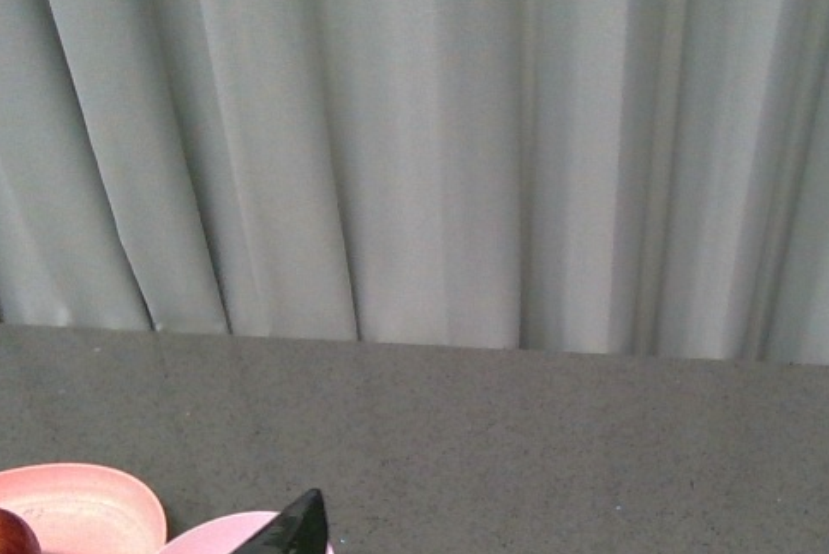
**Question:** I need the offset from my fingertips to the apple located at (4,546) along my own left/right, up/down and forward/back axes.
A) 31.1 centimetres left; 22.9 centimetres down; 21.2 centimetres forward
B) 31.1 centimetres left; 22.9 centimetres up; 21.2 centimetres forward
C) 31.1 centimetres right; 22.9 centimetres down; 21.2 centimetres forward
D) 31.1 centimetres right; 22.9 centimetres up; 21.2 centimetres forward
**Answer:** A)

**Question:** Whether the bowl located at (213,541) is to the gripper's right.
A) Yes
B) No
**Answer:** B)

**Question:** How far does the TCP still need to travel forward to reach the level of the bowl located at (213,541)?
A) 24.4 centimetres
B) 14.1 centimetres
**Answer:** A)

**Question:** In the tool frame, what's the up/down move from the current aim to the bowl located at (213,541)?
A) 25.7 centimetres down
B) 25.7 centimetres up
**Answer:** A)

